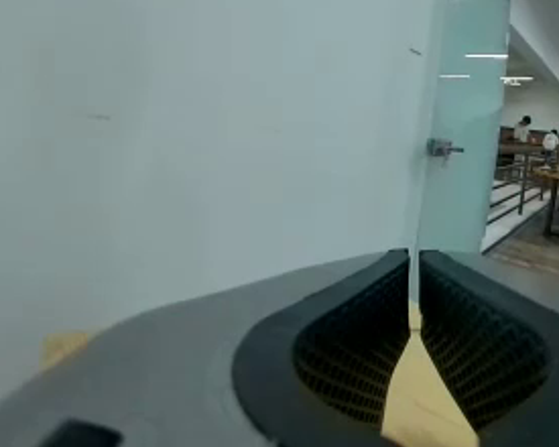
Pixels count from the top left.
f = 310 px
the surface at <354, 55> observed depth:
88.9cm
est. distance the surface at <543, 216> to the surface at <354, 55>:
357.9cm
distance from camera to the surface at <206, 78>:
72.4cm
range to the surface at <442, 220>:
136.6cm
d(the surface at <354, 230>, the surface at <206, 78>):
73.2cm
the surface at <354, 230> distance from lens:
115.9cm
